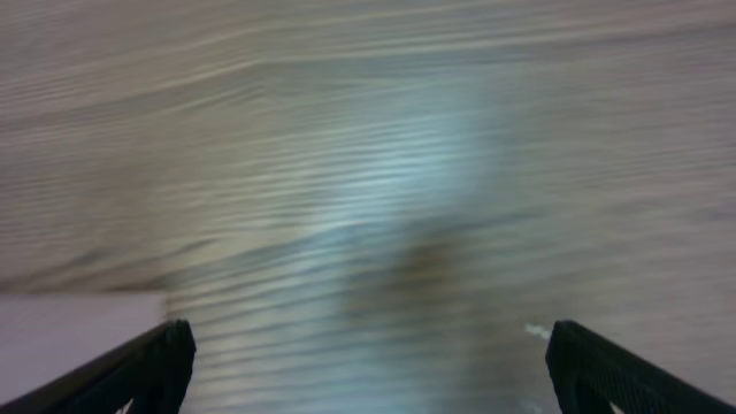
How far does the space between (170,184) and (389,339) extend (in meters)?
0.16

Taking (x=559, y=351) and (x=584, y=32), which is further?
(x=584, y=32)

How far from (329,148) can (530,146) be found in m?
0.11

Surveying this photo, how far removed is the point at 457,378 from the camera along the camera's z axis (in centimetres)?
20.5

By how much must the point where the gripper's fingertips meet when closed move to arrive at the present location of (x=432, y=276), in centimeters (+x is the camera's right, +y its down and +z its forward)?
(3.8, 0.5, 11.3)

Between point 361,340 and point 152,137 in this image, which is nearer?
point 361,340

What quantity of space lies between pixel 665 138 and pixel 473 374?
0.531 ft

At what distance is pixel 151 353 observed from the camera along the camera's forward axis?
0.08 meters

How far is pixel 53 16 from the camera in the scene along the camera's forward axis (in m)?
0.25

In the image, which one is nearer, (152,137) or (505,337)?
(505,337)

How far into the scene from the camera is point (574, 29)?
7.97 inches

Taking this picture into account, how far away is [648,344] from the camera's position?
193 mm

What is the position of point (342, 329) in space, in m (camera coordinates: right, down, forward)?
(-0.013, 0.071, 0.214)

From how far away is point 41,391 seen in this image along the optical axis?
2.37 inches

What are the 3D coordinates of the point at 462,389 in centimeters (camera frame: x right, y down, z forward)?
(5.4, 10.1, 20.4)

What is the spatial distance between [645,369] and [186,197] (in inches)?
9.08

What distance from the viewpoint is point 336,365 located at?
0.21m

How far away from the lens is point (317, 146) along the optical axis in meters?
0.22

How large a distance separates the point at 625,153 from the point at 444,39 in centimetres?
11.6

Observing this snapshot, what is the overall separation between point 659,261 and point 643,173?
4.7cm

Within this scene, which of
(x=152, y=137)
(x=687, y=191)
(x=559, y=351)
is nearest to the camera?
(x=559, y=351)

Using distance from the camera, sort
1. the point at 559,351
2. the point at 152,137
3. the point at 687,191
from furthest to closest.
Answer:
the point at 152,137, the point at 687,191, the point at 559,351

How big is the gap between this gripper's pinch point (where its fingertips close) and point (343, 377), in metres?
0.14

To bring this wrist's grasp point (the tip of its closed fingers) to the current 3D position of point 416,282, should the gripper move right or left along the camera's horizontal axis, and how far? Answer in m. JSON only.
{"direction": "right", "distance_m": 0.029}

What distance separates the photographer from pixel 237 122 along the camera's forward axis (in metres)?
0.23

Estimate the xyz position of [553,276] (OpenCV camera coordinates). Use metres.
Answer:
(0.102, 0.038, 0.200)

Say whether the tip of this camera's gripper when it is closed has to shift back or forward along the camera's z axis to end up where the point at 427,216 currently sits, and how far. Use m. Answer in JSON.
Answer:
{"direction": "forward", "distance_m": 0.115}
